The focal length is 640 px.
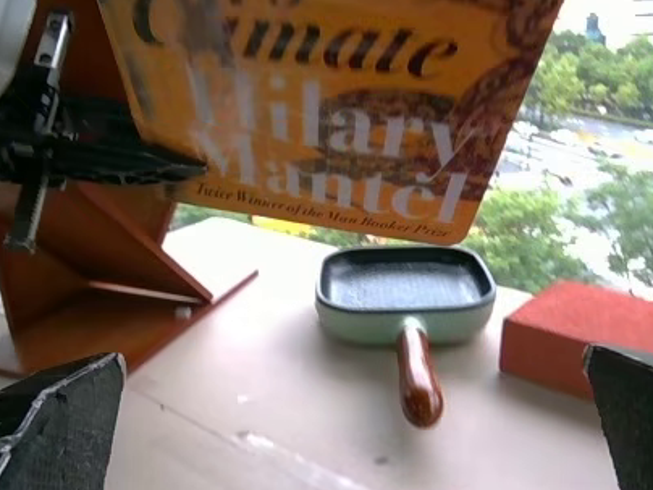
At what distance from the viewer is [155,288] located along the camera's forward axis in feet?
1.998

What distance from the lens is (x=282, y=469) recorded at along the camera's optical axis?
0.367m

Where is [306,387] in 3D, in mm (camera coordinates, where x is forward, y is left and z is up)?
(461, 15, -104)

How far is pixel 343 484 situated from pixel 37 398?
312 mm

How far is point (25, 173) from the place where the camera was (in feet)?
0.945

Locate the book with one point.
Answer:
(333, 60)

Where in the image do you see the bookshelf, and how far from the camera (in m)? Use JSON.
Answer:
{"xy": [88, 267], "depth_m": 0.596}

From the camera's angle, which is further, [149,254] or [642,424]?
[149,254]

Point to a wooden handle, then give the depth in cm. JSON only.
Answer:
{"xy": [419, 380], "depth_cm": 40.7}

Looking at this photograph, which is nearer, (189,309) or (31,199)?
(31,199)

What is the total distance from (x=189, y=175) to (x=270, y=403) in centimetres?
21.3

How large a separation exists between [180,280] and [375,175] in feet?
1.249

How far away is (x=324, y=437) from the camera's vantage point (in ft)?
1.311

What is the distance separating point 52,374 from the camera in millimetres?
80

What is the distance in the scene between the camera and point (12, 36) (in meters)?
0.255

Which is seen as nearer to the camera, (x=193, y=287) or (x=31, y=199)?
(x=31, y=199)

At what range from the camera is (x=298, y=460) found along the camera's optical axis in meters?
0.376

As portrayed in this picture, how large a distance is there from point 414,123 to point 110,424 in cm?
15.4

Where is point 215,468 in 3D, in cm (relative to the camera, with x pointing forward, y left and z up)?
(37.1, 6.7, -13.4)

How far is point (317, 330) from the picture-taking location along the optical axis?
1.813ft
